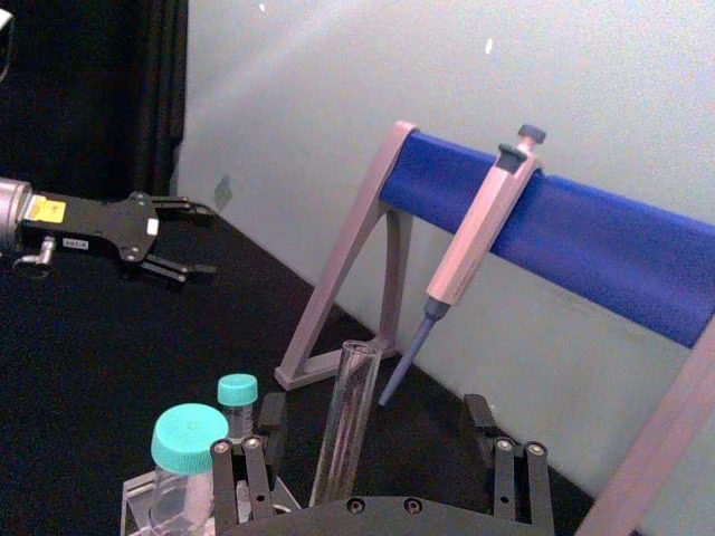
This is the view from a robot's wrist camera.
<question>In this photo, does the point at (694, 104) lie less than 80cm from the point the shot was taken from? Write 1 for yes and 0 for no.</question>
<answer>1</answer>
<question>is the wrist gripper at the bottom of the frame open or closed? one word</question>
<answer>Open</answer>
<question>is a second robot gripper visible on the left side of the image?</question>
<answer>Yes, another gripper is visible on the left.</answer>
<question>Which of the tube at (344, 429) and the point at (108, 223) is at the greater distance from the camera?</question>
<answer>point at (108, 223)</answer>
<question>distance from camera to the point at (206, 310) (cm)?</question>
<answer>53.6</answer>
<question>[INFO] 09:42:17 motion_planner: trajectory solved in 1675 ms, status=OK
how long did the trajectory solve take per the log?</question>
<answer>1675 ms</answer>
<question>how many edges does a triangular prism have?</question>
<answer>9 edges</answer>
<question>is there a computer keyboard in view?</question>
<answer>No, there's no keyboard in view.</answer>
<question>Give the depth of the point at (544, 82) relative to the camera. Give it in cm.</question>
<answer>40.6</answer>
